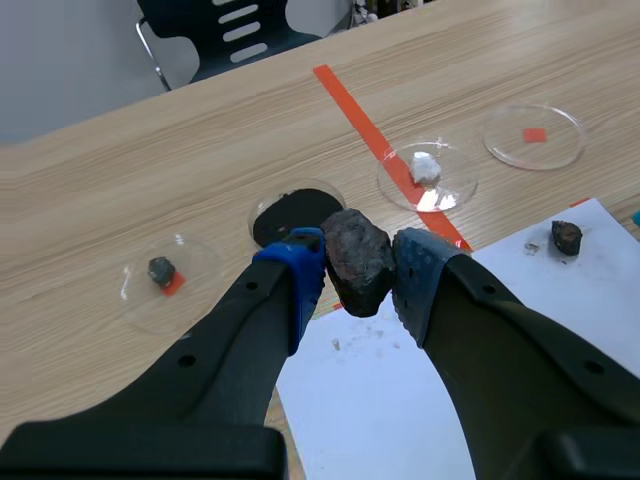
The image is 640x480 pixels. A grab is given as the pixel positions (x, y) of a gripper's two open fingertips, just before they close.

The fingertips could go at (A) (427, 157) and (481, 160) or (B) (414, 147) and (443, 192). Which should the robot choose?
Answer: B

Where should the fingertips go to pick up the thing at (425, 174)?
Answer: [[398, 169], [452, 172]]

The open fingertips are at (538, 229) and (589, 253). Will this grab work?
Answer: Yes

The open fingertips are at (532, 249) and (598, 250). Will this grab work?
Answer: Yes

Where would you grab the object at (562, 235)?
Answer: [[532, 227], [594, 256]]

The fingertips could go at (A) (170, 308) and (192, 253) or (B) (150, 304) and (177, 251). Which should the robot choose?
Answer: B

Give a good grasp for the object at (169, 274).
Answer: [[144, 280], [186, 275]]

